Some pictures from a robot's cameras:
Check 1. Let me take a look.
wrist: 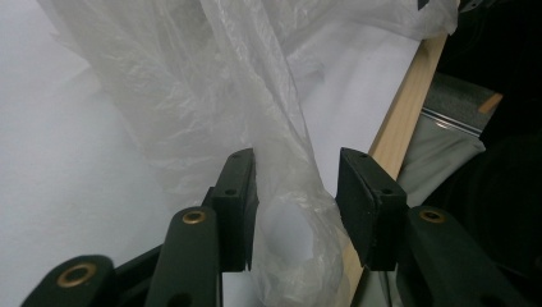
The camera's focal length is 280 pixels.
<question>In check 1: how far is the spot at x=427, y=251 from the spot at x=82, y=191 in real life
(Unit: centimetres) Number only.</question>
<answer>16.4</answer>
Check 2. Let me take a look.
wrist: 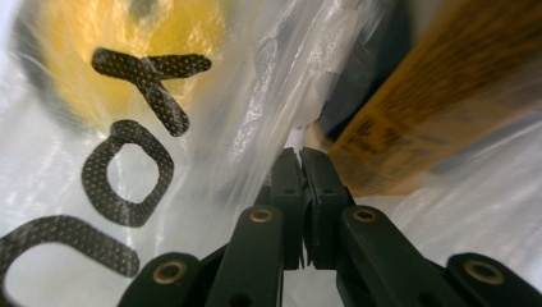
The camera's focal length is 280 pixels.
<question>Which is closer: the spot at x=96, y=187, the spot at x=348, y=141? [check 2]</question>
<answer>spot at x=348, y=141</answer>
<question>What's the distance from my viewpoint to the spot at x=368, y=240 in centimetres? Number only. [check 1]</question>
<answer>7.7</answer>
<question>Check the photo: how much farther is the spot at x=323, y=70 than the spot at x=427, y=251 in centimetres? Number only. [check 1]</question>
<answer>18.9</answer>
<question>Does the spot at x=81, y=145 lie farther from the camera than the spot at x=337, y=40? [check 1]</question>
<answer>no</answer>
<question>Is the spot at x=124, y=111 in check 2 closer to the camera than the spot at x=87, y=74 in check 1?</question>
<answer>yes</answer>
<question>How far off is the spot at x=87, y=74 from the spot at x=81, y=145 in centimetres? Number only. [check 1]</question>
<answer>7.1</answer>
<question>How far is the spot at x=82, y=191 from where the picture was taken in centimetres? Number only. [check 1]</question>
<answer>15.0</answer>
